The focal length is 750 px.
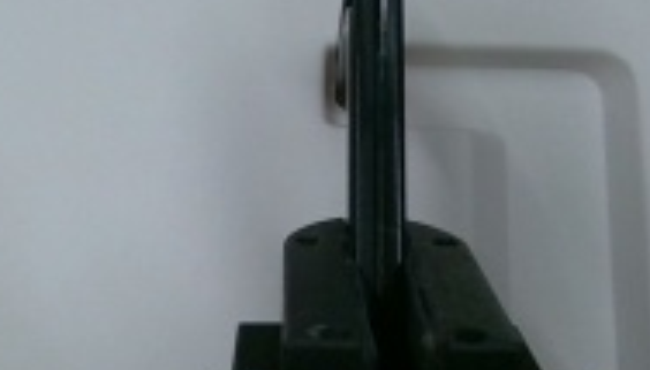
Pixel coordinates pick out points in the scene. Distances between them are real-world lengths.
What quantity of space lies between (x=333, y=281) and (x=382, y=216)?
0.011 m

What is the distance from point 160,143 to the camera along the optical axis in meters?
0.133

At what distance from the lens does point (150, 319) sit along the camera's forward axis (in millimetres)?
121

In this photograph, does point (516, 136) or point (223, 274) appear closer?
point (223, 274)

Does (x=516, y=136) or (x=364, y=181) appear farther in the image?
(x=516, y=136)

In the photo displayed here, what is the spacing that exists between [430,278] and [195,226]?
0.054 meters

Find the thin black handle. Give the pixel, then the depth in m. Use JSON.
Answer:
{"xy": [375, 70], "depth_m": 0.094}

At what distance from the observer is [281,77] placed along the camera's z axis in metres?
0.141

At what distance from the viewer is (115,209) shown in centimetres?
12.8

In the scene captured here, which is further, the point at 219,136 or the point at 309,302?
the point at 219,136

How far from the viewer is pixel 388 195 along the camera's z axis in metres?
0.091

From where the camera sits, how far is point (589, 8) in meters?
0.151

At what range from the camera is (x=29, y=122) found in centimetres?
13.6

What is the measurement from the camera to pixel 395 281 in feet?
0.290

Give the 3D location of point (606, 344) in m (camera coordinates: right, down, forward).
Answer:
(0.049, 0.028, 0.133)

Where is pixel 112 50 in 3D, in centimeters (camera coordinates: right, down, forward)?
(-4.0, -2.5, 14.0)

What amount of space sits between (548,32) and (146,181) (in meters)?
0.082
